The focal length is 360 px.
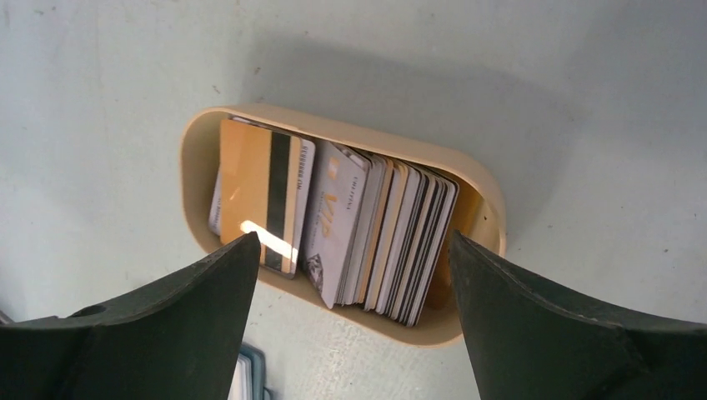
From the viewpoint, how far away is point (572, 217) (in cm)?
17.9

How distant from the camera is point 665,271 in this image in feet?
0.557

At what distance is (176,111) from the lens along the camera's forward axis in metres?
0.263

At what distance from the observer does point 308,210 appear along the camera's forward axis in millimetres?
210

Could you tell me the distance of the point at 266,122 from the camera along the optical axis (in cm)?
18.2

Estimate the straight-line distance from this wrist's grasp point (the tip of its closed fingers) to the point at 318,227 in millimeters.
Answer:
57

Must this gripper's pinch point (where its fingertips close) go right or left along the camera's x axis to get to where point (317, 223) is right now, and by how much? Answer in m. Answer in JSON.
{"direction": "left", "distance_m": 0.021}

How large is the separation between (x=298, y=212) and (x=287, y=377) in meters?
0.182

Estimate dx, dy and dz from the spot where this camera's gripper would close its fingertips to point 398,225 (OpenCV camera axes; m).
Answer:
(0.022, -0.004, 0.027)

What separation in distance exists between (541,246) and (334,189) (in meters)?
0.113

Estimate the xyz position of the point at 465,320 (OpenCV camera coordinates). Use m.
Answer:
(0.038, 0.042, 0.126)

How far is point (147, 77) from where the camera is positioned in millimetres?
264

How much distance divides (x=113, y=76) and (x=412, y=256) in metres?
0.270

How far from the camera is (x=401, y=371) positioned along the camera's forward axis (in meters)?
0.253

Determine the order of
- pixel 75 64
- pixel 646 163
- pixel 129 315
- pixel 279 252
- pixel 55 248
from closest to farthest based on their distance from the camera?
pixel 129 315
pixel 646 163
pixel 279 252
pixel 75 64
pixel 55 248

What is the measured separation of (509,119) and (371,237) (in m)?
0.090

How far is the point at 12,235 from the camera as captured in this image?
1.416ft

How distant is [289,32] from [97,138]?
217 millimetres

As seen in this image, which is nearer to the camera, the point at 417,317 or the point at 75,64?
the point at 417,317

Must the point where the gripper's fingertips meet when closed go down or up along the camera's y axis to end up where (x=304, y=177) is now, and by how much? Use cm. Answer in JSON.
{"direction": "up", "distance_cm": 2.9}

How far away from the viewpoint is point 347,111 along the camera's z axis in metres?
0.210

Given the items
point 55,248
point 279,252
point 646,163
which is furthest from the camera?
point 55,248

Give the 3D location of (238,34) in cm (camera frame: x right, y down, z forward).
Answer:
(-7.4, -10.3, 22.3)

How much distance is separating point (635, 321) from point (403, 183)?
0.114 meters

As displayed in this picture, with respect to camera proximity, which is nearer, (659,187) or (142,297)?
(142,297)

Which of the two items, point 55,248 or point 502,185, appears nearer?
point 502,185

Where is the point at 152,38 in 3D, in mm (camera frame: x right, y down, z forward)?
(-144, -114, 252)
